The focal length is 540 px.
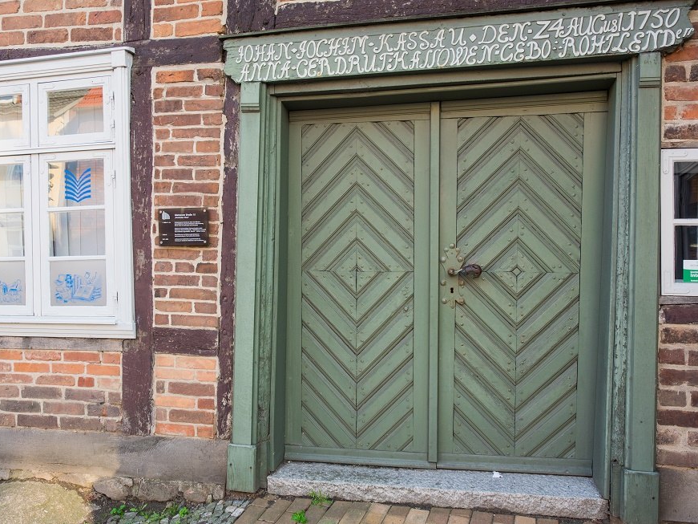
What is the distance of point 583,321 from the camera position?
3.36 m

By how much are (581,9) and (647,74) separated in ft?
1.69

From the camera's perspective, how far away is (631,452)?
9.73ft

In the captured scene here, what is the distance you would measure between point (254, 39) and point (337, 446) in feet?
8.83

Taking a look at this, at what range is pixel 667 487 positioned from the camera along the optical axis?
9.76ft

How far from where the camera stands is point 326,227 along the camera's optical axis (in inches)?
143

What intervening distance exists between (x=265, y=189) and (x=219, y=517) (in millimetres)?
1998

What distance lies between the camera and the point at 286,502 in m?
3.30

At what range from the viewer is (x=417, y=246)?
352 cm

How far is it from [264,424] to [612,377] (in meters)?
2.10

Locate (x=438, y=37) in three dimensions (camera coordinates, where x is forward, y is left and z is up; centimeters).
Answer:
(318, -53, 132)

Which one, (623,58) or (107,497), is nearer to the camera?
(623,58)

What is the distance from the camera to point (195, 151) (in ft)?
11.4

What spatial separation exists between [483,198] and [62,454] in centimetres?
327

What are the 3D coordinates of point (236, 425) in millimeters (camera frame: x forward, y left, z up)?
(3392, 707, -1023)

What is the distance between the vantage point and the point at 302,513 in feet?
10.3

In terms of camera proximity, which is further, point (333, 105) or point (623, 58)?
point (333, 105)

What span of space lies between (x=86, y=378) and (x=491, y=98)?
3.23m

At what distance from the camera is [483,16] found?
10.3ft

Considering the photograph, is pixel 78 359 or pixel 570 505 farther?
pixel 78 359

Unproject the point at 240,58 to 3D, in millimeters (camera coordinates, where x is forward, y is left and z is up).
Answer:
(3410, 686, 1276)
